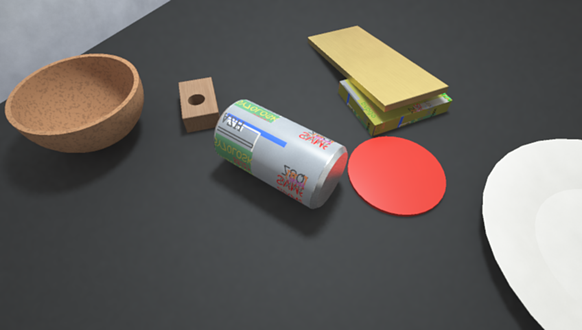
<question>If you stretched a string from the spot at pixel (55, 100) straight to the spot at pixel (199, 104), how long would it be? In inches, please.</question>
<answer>6</answer>
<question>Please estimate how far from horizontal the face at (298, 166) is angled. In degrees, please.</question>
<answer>39</answer>
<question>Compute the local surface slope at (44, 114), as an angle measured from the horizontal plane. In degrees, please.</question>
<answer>60</answer>
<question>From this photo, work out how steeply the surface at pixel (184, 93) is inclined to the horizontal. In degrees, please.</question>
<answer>0</answer>
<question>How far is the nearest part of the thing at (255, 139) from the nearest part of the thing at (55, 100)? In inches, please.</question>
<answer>4</answer>
